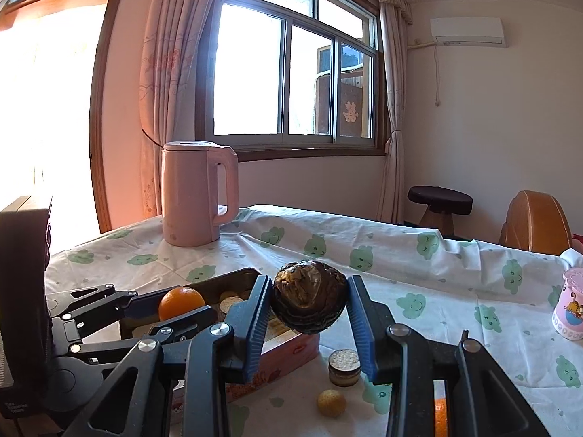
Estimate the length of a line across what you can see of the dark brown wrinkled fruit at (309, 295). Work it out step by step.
Actual size ≈ 3.5 cm
Edges: (305, 334), (314, 260)
Apparent size = √((314 − 305)² + (334 − 260)²) = 75 px
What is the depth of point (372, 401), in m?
0.182
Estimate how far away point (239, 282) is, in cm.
33.4
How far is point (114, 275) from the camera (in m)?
0.345
